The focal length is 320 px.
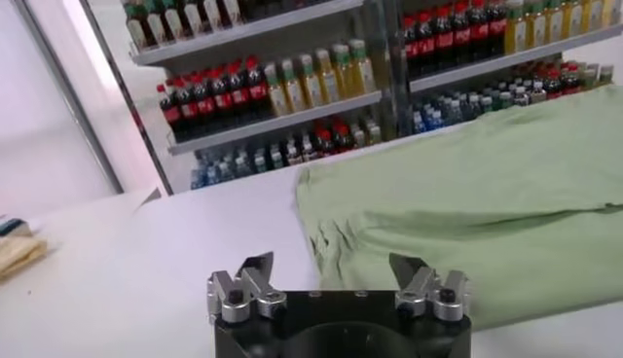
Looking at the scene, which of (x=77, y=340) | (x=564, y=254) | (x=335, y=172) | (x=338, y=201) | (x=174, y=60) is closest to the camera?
(x=564, y=254)

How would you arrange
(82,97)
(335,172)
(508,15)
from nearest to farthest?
(335,172)
(508,15)
(82,97)

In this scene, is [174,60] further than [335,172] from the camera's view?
Yes

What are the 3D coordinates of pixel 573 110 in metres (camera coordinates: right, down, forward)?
(0.379, -0.107, 0.460)

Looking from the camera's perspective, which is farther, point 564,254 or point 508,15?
point 508,15

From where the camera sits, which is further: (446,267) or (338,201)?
(338,201)

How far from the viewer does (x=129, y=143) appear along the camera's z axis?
1.999 meters

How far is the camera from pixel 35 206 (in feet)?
6.497

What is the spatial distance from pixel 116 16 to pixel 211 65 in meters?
0.414

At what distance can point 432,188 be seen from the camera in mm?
366

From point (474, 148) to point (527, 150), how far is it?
0.199ft

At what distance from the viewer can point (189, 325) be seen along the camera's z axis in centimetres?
26.4

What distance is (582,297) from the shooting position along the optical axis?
0.202m

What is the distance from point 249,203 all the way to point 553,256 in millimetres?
339

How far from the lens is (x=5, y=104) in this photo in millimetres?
1759

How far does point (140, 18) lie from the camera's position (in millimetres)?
1177

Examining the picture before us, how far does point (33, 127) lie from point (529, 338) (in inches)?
94.66

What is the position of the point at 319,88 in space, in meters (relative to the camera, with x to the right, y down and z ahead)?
(0.032, -0.385, 1.287)

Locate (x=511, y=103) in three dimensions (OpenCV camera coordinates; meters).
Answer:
(0.831, -0.335, 1.324)

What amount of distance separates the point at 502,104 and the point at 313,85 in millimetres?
795

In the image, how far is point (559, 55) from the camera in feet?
5.175

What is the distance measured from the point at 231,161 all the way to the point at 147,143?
1.102 feet

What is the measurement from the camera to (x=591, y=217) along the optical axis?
26.6 cm
